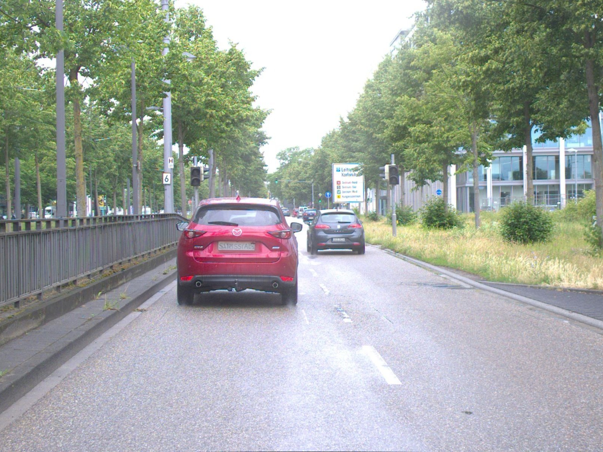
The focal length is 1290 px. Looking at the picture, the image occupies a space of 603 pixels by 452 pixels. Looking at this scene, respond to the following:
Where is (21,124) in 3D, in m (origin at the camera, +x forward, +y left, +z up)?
(71.42, 15.47, 5.61)

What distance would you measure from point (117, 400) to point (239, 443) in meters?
2.15

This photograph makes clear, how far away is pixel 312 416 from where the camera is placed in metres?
9.51

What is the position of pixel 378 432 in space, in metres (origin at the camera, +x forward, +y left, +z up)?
(8.86, -0.53, -1.41)

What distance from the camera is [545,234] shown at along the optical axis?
42.1 m

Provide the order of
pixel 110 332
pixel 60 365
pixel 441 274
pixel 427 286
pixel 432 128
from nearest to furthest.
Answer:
1. pixel 60 365
2. pixel 110 332
3. pixel 427 286
4. pixel 441 274
5. pixel 432 128

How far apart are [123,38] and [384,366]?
493 inches

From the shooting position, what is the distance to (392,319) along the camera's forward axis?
17.9 meters

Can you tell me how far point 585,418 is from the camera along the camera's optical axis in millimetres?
9372

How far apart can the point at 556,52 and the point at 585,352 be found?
23.2 metres

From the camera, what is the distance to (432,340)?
1497 centimetres

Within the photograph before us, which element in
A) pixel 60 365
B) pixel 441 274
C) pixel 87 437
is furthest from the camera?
pixel 441 274

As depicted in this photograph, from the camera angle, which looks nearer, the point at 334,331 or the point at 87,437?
the point at 87,437

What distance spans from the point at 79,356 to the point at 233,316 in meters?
5.73

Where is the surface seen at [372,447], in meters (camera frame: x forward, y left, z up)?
(8.23, -0.45, -1.40)

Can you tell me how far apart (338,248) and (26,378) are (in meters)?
30.4

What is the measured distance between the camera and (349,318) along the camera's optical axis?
1779 cm

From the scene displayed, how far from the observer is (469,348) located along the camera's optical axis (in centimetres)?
1388

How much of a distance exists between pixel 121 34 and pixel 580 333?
980cm

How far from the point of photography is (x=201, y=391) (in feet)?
35.3

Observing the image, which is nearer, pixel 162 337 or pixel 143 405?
pixel 143 405

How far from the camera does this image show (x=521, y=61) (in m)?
36.0

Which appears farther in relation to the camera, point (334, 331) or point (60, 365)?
point (334, 331)
